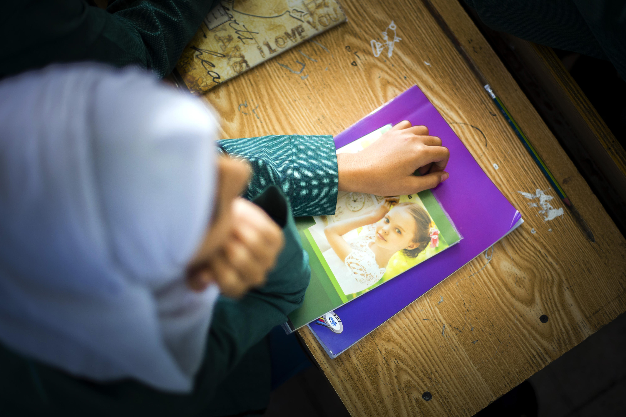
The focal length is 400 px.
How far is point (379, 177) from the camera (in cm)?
42.2
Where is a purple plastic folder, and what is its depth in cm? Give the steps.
Location: (459, 206)
Endpoints: (335, 356), (457, 136)
Apparent size = sqrt((457 - 335)^2 + (356 - 136)^2) = 252 px
Physical size: about 28.0 cm
Depth = focal length * physical size / apparent size = 400 * 28.0 / 252 = 44.4 cm
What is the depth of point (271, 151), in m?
0.411
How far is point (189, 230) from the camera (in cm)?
22.2
